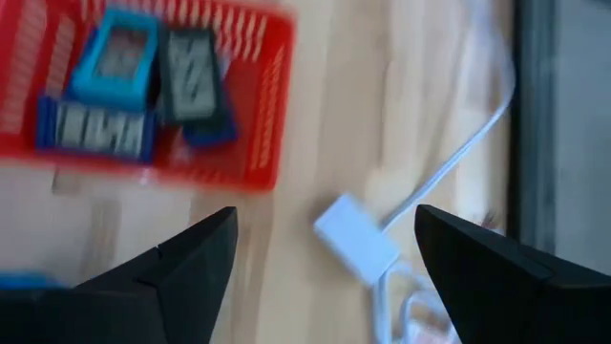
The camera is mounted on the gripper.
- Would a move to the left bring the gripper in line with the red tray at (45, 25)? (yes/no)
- yes
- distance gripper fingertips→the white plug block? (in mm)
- approx. 126 millimeters
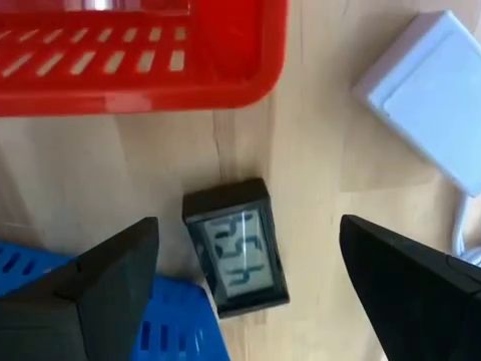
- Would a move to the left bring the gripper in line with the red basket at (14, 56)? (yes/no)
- yes
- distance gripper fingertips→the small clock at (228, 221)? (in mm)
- approx. 24 millimeters
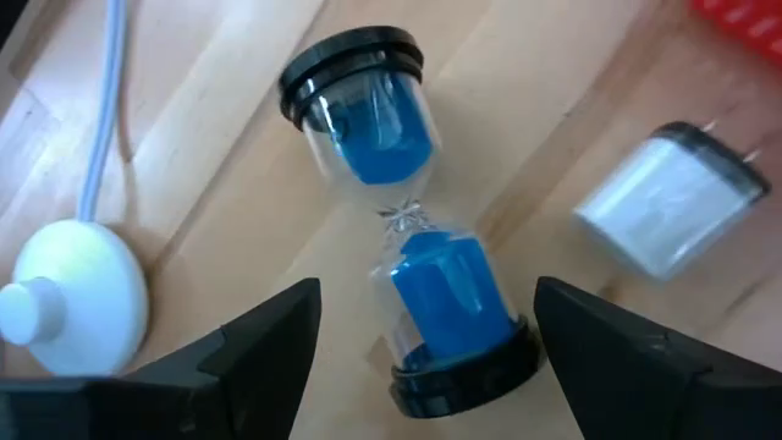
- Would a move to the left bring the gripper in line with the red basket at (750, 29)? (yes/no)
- no
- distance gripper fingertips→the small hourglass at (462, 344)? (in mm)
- approx. 16 millimeters
